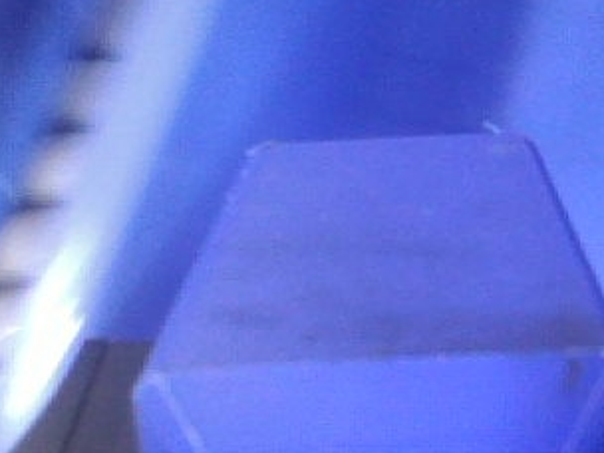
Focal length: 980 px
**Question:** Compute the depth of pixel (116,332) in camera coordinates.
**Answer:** 251 mm from the camera.

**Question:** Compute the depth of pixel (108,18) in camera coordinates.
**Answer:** 448 mm from the camera.

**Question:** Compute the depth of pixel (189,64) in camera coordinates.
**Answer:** 269 mm from the camera.

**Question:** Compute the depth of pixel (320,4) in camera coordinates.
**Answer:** 390 mm from the camera.

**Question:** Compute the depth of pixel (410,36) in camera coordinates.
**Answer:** 364 mm from the camera.

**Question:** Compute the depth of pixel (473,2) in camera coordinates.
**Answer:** 364 mm from the camera.

